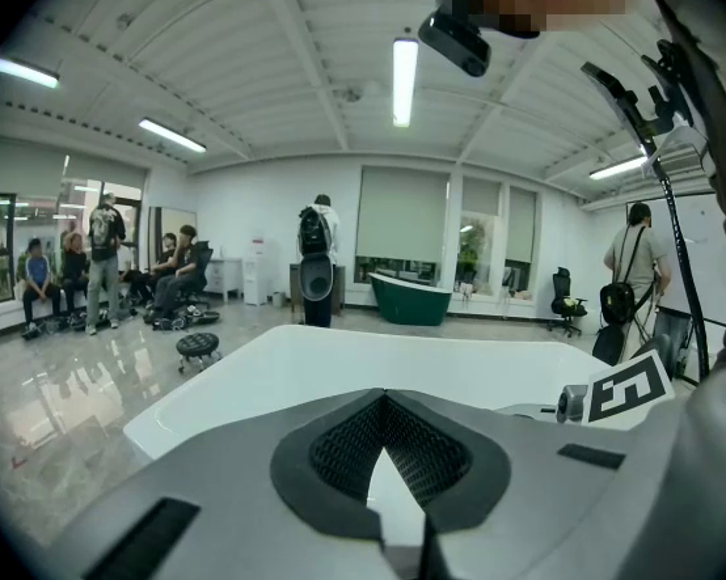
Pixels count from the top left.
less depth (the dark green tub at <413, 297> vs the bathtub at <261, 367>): bathtub
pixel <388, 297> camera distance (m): 2.79
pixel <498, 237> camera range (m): 3.11
